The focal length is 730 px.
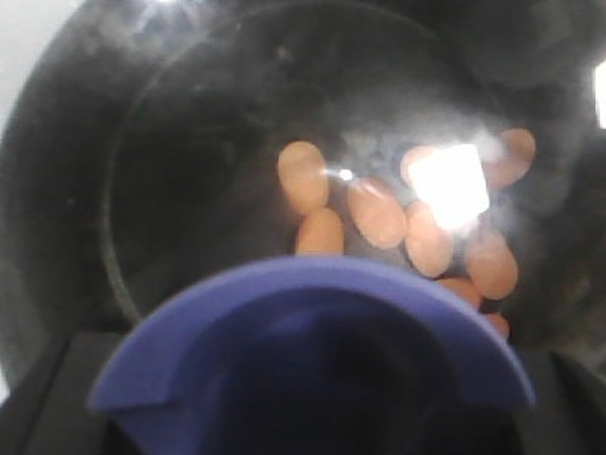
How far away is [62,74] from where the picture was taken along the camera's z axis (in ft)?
0.76

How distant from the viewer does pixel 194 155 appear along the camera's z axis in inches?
9.53

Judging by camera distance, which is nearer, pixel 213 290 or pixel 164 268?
pixel 213 290

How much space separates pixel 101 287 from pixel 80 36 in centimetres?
8.0

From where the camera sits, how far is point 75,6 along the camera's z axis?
0.24 metres

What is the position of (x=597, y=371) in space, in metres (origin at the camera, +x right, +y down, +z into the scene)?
(0.087, 0.043, 0.218)

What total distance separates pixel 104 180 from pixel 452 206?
118mm

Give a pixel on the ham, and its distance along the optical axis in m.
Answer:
(398,222), 0.254 m

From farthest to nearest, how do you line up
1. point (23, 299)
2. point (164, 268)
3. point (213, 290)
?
point (164, 268), point (23, 299), point (213, 290)

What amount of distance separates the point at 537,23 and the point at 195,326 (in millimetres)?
175

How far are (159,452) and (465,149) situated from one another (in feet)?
0.60

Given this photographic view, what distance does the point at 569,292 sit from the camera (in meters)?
0.24

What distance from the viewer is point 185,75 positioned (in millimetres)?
237

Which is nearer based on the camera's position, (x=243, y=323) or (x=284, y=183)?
(x=243, y=323)

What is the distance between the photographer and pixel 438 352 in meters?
0.09

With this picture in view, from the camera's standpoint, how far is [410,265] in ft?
0.84

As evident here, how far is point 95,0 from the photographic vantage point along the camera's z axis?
0.23 meters

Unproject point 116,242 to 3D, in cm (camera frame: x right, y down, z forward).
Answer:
(-6.2, 0.5, 24.4)
